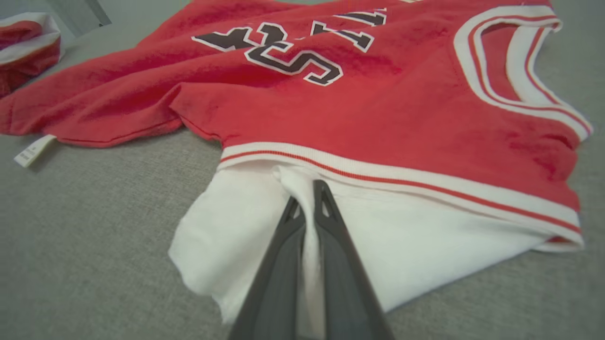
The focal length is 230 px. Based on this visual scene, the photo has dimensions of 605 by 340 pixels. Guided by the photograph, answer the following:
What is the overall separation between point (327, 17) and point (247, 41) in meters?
0.08

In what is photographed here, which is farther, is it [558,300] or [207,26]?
[207,26]

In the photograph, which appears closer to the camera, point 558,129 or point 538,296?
point 538,296

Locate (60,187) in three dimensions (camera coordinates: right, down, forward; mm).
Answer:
(-173, 13, 160)

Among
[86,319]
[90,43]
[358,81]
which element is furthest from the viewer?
[90,43]

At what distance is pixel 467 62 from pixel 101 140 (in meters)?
0.27

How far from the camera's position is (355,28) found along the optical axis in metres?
0.20

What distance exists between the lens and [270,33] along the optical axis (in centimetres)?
19.9

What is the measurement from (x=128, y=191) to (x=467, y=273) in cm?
18.8

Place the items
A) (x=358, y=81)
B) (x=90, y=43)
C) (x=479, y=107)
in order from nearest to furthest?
1. (x=479, y=107)
2. (x=358, y=81)
3. (x=90, y=43)

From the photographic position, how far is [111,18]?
844 millimetres

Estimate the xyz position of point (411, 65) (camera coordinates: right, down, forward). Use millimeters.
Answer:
(80, -76, 170)

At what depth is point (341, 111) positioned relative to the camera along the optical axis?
0.15m

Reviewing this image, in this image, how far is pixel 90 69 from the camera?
194mm

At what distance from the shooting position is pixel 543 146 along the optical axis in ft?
0.37

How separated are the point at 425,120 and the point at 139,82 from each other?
201mm

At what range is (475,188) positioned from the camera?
0.11 meters

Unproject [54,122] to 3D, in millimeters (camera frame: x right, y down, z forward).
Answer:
(-206, -39, 185)

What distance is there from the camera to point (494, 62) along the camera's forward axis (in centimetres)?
16.2

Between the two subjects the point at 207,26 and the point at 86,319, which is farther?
the point at 207,26

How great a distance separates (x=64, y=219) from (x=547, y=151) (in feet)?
0.91

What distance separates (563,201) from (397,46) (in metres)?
0.14

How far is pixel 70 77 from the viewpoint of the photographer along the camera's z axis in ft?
0.64
